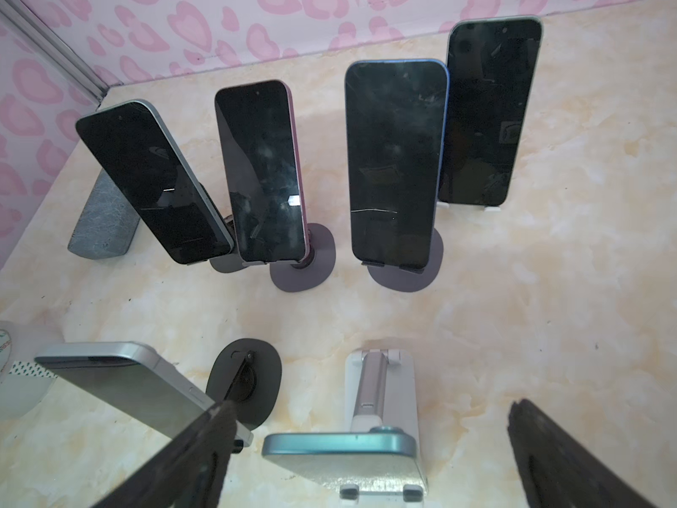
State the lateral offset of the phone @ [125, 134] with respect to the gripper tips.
Left: 20.4 centimetres.
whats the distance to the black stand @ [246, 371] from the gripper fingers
About 24.0 centimetres.
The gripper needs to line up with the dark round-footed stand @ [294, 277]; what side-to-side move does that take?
Left: 8.3 centimetres.
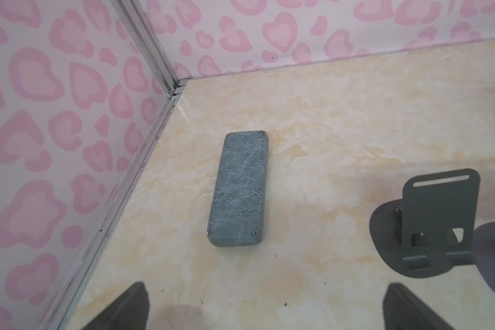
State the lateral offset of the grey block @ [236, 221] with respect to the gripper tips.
Left: 3.2 centimetres.
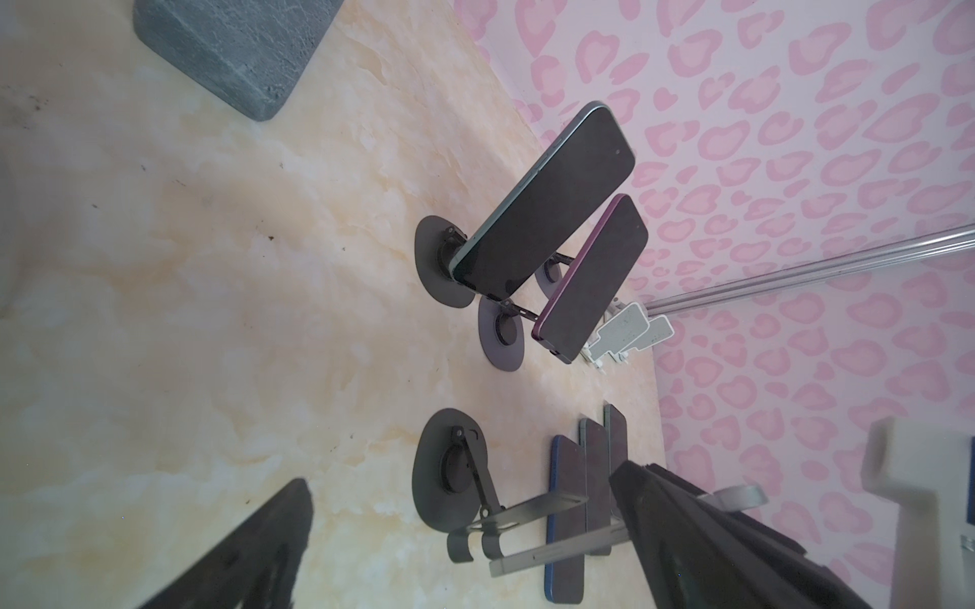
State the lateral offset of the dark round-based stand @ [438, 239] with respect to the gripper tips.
Left: 3.0 centimetres.
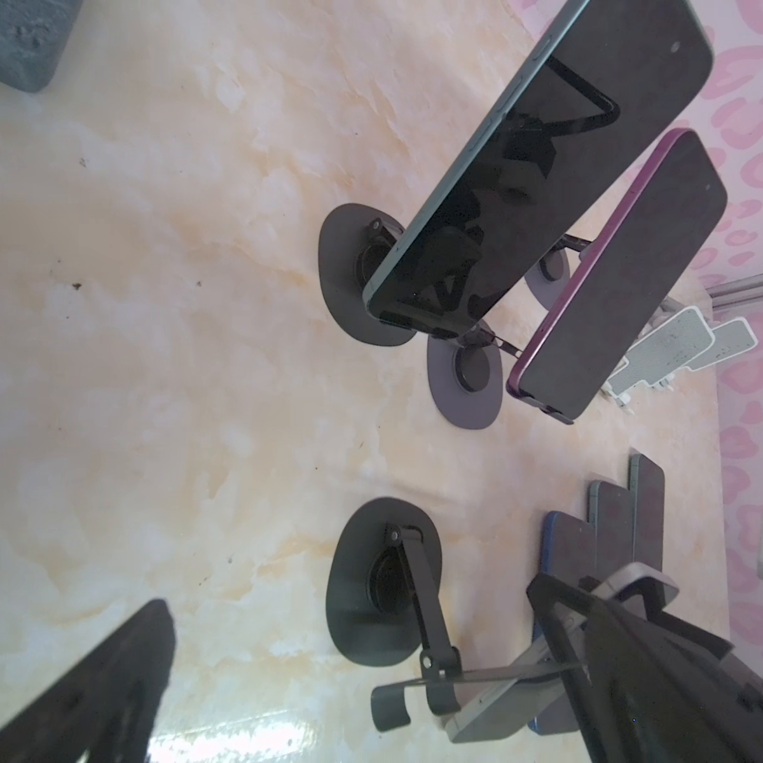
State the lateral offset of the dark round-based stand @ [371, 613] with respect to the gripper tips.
Left: 0.2 centimetres.
